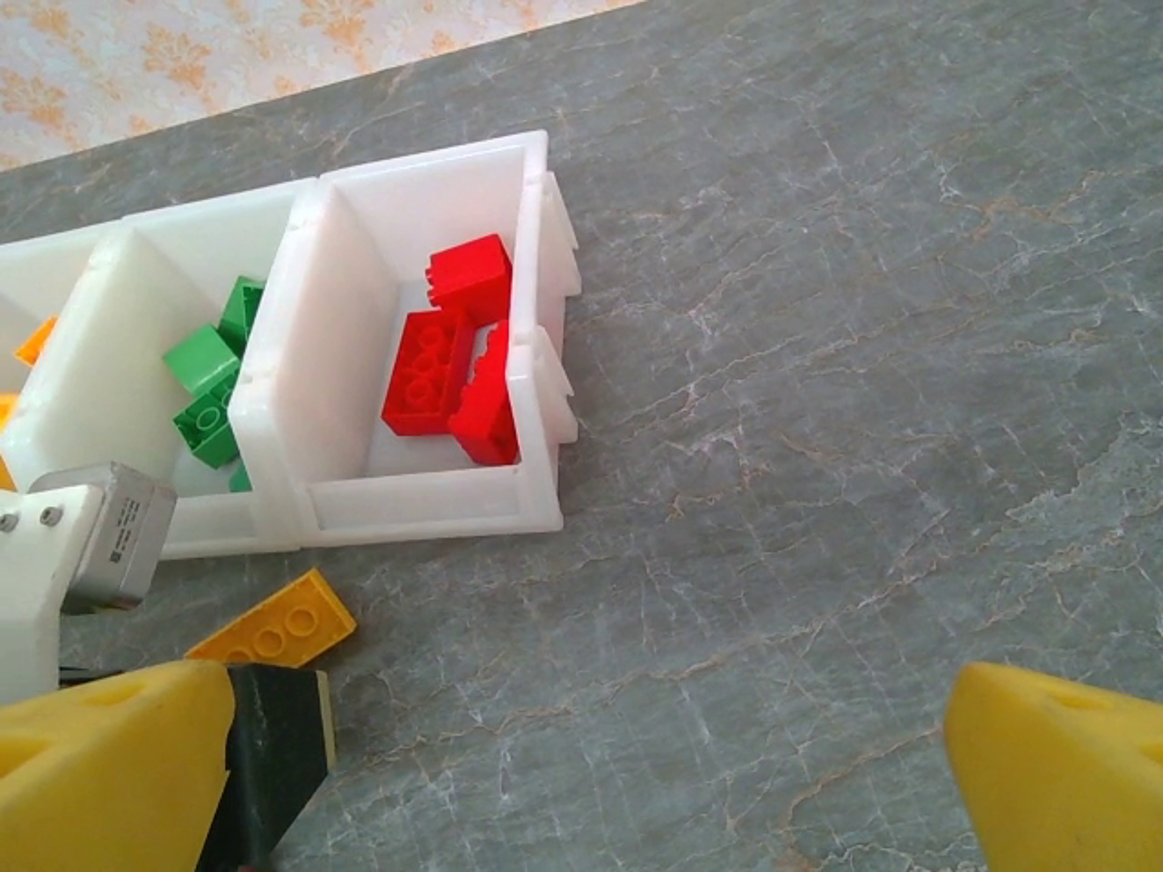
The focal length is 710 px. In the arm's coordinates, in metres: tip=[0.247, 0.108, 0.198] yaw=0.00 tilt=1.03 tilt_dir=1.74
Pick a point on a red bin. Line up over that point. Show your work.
Red bin: at (418, 509)
Spot straight below the gripper: (737, 800)
Offset right in the picture ~ -0.112 m
Offset up in the picture ~ 0.106 m
Picture right, in the arm's axes = (cos(yaw), sin(yaw)) = (cos(0.00), sin(0.00)) = (1.000, 0.000)
Picture up, in the arm's axes = (-sin(yaw), cos(yaw)) = (0.000, 1.000)
Move = offset right * picture right + offset up * picture up = -0.112 * (1.000, 0.000) + 0.106 * (0.000, 1.000) = (-0.112, 0.106) m
Goal = tip + move = (0.247, 0.108) + (-0.112, 0.106) = (0.135, 0.214) m
Distance to move = sqrt((-0.112)**2 + 0.106**2) = 0.154 m
Lined up before the move (within 0.02 m)? 0.154 >= 0.02, so no
